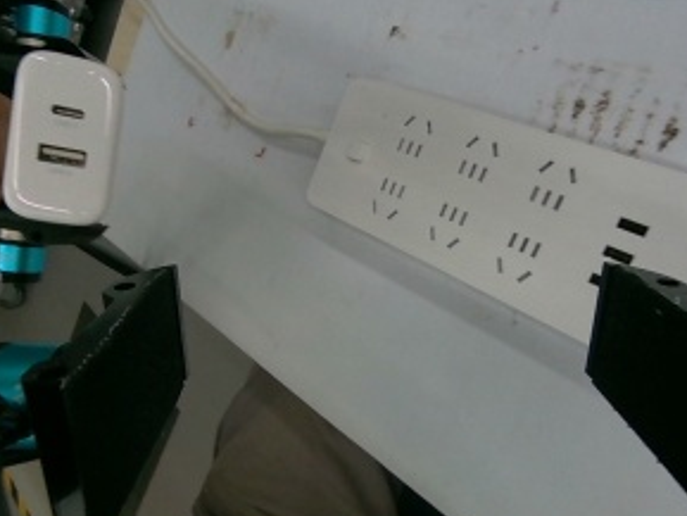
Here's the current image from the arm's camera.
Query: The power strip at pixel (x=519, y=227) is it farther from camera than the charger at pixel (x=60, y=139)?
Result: yes
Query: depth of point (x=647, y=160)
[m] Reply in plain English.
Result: Point (x=647, y=160) sits about 0.258 m away.
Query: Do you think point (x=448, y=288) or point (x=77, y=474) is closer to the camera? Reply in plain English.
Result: The nearer one is point (x=77, y=474).
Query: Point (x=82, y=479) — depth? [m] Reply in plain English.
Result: It's roughly 0.064 m from the lens.
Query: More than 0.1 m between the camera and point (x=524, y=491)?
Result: yes
